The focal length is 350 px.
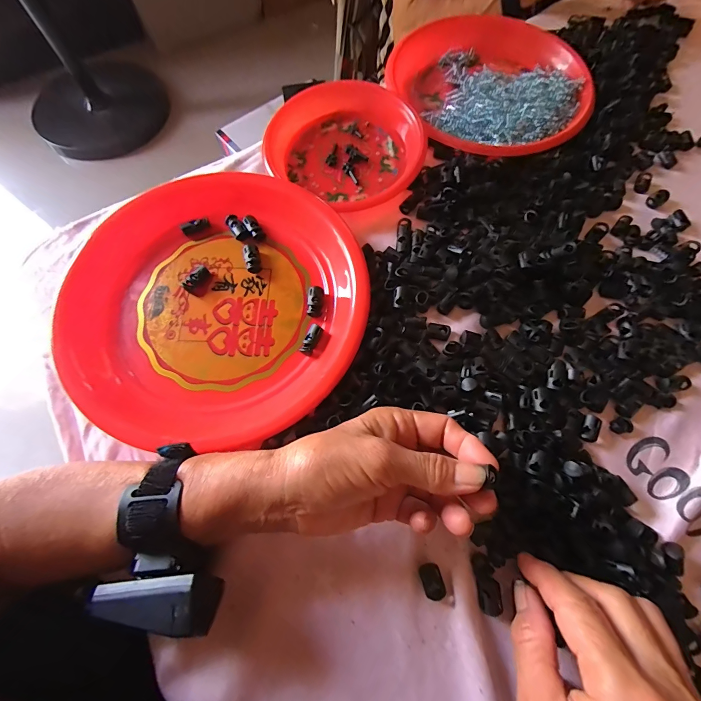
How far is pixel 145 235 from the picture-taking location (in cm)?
32.5

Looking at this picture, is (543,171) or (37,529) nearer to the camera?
(37,529)

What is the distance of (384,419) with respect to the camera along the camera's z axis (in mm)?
230

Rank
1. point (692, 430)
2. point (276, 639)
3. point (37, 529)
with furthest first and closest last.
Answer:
point (692, 430) → point (276, 639) → point (37, 529)

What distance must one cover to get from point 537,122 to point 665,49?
0.23m

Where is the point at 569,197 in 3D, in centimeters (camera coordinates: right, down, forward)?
(21.8, -15.2, 34.4)

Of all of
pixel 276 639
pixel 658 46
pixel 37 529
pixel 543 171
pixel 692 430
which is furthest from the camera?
pixel 658 46

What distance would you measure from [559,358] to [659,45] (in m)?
0.44

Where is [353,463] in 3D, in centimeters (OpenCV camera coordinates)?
(0.2, 6.3, 19.5)

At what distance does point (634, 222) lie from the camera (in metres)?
0.34

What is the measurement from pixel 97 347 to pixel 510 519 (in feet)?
1.15

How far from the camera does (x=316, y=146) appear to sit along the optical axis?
380mm

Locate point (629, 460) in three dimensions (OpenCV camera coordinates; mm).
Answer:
(218, 86, 271)

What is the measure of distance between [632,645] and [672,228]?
0.36 meters

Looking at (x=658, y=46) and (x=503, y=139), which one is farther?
(x=658, y=46)

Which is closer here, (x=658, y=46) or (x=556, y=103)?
(x=556, y=103)

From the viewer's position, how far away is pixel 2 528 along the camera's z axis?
20.2 cm

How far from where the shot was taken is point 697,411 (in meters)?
0.28

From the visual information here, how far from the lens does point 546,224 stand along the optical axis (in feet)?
1.12

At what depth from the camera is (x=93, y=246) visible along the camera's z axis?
1.037 ft

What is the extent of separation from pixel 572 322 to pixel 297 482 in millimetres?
260

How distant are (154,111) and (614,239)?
5.043 feet

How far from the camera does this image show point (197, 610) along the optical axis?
197 mm
